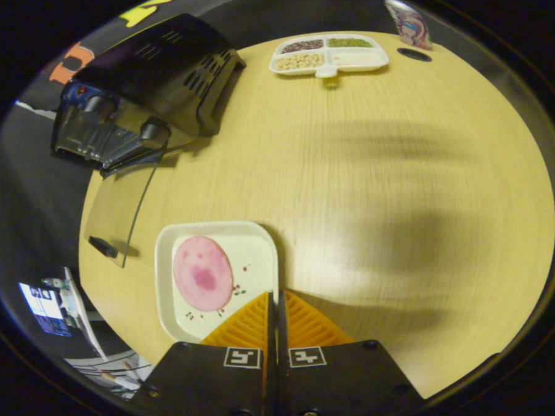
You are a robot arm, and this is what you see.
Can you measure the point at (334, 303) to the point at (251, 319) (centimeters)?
~6.1 centimeters
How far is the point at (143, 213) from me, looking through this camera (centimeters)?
~24.8 centimeters
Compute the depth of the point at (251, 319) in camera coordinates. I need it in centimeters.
~10.2 centimeters
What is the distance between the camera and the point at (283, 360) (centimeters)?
~6.1 centimeters
